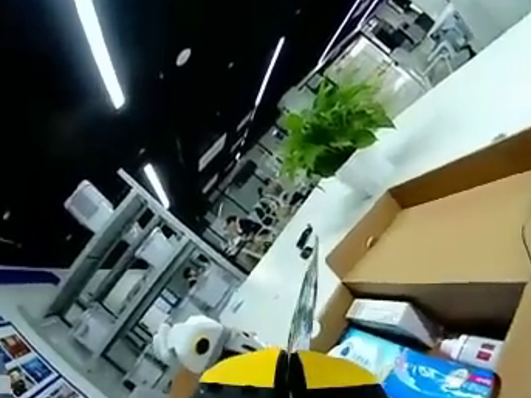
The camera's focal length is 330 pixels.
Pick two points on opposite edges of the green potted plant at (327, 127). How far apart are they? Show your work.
Physical size ≈ 35.0 cm
Endpoints: (282, 167), (375, 87)
Size in pixels = √((375 - 282)² + (167 - 87)²) = 123 px
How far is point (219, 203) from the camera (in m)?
5.347
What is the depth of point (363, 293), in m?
0.390
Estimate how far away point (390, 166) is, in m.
0.908
